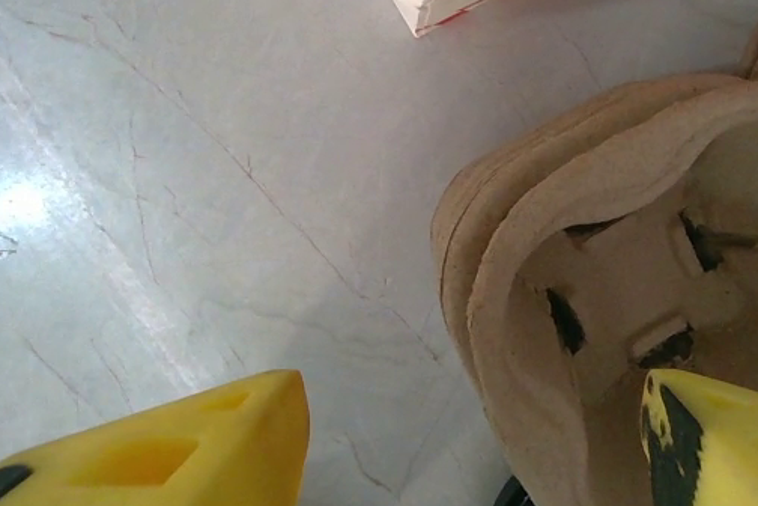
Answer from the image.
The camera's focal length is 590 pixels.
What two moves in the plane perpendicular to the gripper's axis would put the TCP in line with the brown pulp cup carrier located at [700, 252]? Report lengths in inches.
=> 2.7 inches right; 1.0 inches down
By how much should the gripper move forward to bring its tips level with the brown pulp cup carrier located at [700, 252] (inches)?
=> 3.1 inches
